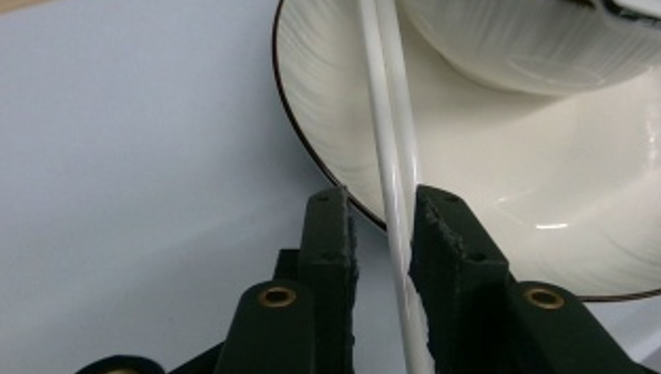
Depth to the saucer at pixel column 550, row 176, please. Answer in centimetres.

16.9

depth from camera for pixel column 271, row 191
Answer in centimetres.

16.8

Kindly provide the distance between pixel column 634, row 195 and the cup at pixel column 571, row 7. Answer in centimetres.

8.7

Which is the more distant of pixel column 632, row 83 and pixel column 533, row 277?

pixel column 632, row 83

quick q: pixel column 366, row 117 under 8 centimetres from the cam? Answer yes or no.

no

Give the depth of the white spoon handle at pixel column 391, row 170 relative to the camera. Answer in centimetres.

12.2

